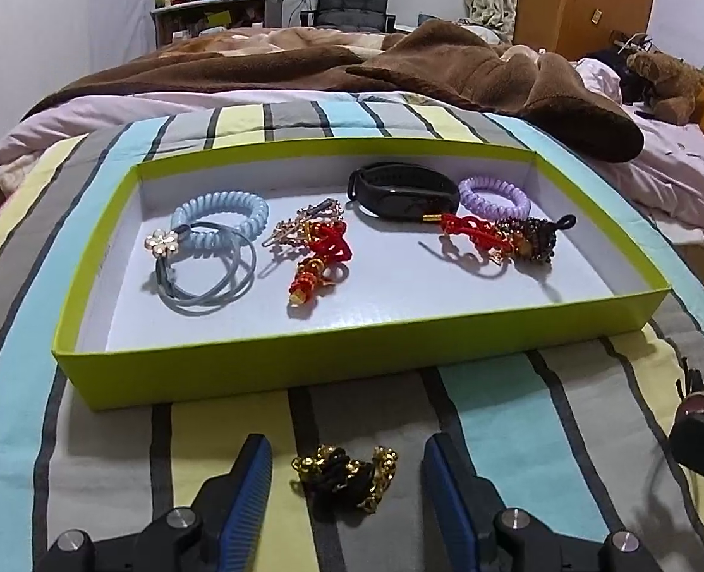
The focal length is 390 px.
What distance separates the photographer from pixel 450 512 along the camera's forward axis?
8.1 cm

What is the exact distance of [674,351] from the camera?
0.543ft

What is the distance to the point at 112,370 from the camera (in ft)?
0.344

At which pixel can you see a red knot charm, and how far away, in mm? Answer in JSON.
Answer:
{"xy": [320, 262], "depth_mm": 167}

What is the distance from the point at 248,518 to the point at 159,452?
52 millimetres

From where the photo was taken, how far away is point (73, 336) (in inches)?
4.54

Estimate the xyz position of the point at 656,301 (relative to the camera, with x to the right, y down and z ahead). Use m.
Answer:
(0.160, 0.001, 0.159)

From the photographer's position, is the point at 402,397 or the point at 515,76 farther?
the point at 515,76

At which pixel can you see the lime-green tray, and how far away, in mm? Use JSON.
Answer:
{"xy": [352, 363], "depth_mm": 130}

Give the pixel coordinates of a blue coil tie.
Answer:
(219, 218)

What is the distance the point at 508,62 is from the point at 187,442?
0.751 m

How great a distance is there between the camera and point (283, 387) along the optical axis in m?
0.132

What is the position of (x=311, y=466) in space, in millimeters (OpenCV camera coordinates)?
(-12, 54, 107)

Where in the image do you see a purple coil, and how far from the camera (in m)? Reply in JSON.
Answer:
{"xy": [494, 199], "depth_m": 0.256}

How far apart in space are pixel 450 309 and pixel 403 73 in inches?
22.76

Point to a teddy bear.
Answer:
(661, 76)

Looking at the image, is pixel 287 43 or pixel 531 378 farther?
pixel 287 43

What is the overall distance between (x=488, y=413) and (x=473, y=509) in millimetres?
65

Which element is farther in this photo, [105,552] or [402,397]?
[402,397]

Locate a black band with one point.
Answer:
(402,193)

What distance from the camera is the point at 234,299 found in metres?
0.165

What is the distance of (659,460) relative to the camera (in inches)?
4.64

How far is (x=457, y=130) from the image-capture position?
14.53 inches
